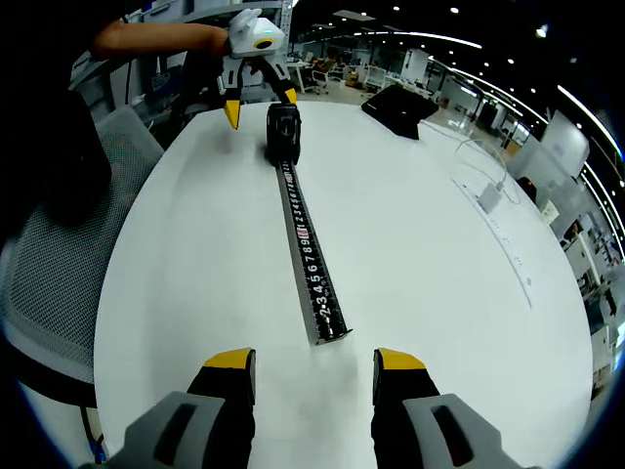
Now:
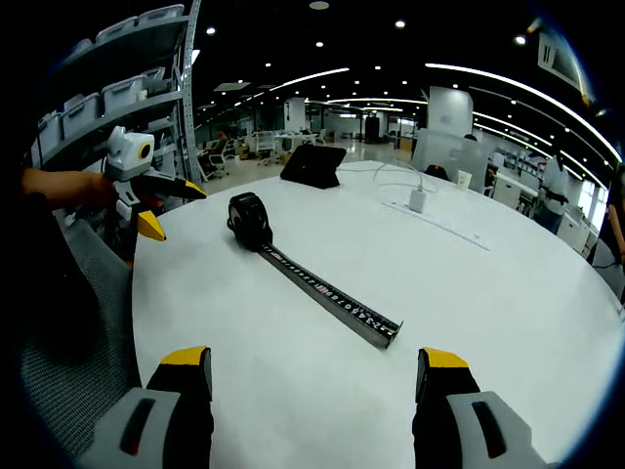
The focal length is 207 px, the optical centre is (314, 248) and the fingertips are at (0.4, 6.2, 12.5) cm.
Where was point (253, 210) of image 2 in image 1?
[282, 122]
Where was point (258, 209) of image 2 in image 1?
[288, 122]
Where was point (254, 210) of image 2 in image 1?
[283, 122]
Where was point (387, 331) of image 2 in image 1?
[330, 326]
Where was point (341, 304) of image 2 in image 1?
[307, 261]
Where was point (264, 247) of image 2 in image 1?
[283, 164]
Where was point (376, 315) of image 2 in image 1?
[333, 298]
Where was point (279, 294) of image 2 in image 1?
[264, 221]
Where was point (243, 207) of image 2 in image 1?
[276, 116]
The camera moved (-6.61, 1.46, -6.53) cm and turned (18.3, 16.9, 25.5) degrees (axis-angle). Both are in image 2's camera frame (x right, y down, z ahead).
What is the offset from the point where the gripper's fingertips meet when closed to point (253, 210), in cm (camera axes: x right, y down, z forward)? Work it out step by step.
Same point in image 1: (282, 122)
Lens distortion: too large to triangulate
Depth by eye ≈ 30.8 cm
Right of the camera ≈ -9.5 cm
Down from the camera ≈ -5.9 cm
From the fingertips = (right, down, depth) − fingertips = (-9.5, -5.9, 30.8) − (0.4, 6.2, 12.5) = (-9.9, -12.1, 18.3) cm
Between the fingers? no
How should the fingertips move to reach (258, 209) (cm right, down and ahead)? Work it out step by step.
Same point in image 1: (288, 122)
Lens distortion: too large to triangulate
Depth by eye ≈ 31.2 cm
Right of the camera ≈ -8.9 cm
Down from the camera ≈ -6.1 cm
From the fingertips = (right, down, depth) − fingertips = (-8.9, -6.1, 31.2) − (0.4, 6.2, 12.5) = (-9.3, -12.3, 18.7) cm
Between the fingers? no
